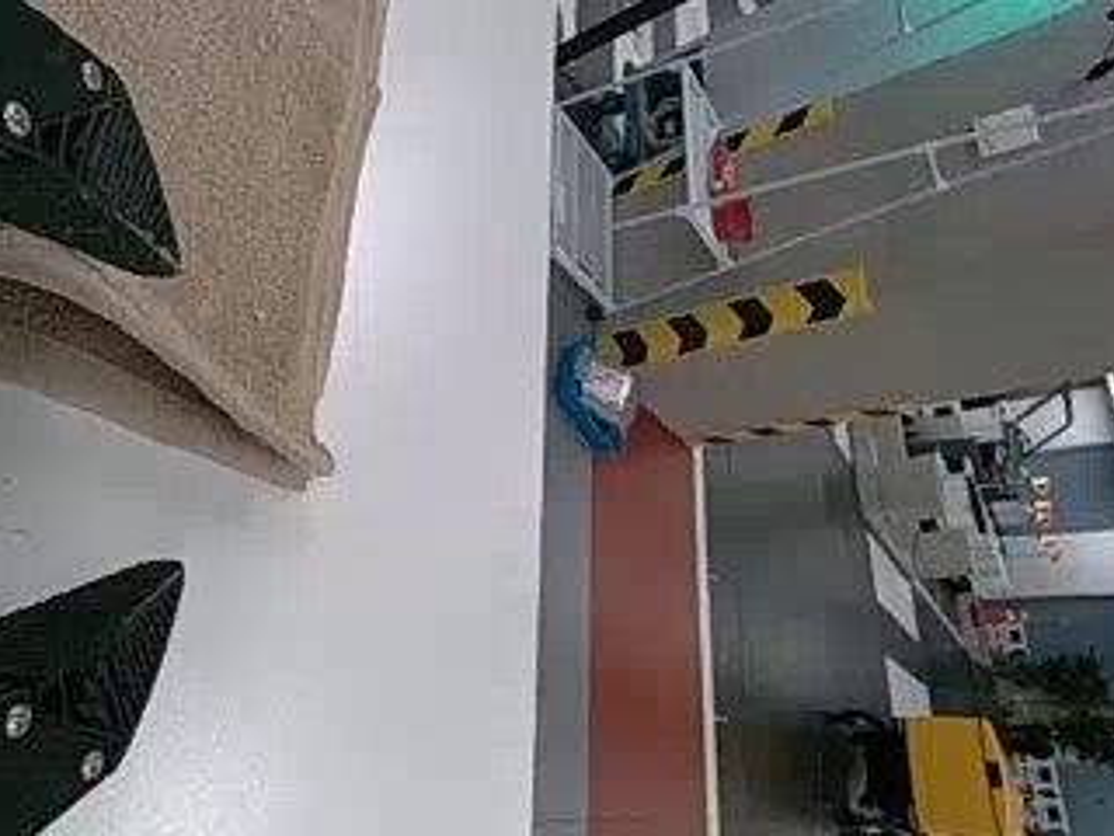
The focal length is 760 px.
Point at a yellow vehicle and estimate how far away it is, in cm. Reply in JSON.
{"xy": [927, 788], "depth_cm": 360.7}
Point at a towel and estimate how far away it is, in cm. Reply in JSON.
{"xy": [189, 357], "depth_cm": 22.7}
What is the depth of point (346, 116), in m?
0.348
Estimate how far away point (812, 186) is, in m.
2.173
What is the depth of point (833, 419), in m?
2.609
